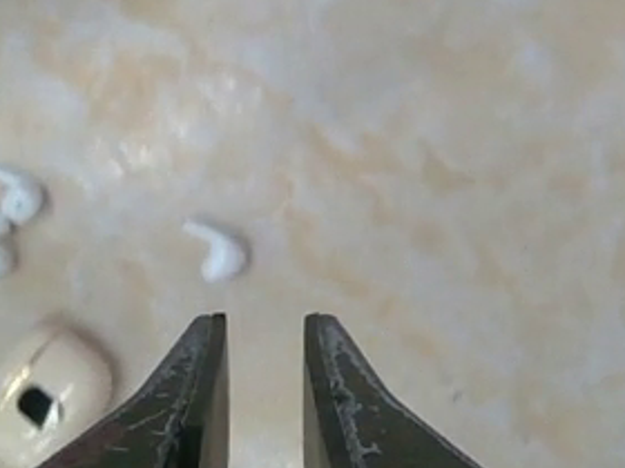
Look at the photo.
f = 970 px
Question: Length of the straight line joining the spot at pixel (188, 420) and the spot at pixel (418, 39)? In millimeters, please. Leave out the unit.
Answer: 312

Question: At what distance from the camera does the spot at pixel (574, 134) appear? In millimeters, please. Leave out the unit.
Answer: 370

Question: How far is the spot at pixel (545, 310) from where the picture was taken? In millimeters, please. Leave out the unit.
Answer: 359

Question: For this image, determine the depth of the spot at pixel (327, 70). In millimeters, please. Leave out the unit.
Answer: 394

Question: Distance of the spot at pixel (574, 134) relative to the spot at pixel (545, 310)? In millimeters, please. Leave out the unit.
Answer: 69

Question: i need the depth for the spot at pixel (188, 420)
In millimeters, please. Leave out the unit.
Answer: 98

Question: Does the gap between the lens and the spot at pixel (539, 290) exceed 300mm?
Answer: yes

